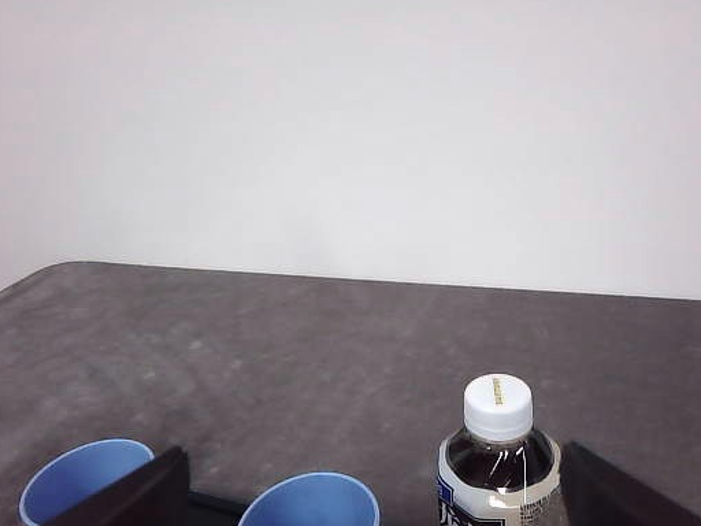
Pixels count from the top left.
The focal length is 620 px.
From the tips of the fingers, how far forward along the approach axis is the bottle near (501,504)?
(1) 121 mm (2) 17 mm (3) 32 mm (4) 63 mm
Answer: 1
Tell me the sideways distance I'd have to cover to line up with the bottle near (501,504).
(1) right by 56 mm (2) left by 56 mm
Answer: 1
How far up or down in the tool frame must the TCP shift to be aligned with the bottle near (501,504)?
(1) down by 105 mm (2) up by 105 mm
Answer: 1
